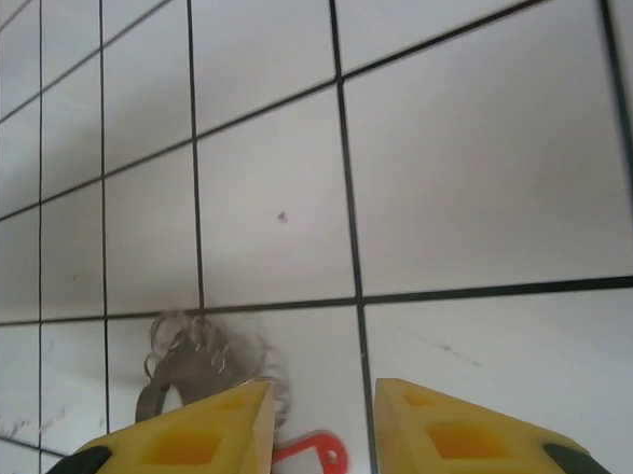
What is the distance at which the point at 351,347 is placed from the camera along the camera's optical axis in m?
0.182

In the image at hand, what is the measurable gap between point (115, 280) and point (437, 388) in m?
0.224

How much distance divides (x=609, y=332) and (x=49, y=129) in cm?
41.1

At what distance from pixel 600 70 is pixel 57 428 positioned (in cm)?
39.5

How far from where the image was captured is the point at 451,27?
0.168 m

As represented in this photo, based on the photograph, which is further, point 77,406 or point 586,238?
point 77,406

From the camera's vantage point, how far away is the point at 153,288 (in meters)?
0.262

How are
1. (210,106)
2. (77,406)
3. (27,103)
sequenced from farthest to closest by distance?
(27,103), (77,406), (210,106)

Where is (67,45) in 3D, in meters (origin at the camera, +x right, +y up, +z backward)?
(-0.206, 0.158, -0.351)

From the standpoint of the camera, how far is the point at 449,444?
70 mm

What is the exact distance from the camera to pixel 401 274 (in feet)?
0.563

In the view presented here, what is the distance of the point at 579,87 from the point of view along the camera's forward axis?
0.141 metres

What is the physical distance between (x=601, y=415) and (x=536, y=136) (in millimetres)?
93

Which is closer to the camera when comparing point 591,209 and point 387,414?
point 387,414

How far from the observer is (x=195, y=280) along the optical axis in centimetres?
24.1

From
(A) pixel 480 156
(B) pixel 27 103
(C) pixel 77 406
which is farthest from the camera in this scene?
(B) pixel 27 103

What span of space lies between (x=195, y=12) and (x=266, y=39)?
0.068 m

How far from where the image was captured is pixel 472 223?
15.7 cm

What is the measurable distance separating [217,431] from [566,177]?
134 mm

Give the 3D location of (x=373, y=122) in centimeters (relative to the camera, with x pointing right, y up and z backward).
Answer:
(2.5, 4.9, -18.4)

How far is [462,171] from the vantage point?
161 mm

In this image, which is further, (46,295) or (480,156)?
(46,295)

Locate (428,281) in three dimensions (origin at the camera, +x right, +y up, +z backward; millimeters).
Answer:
(43, -17, -165)
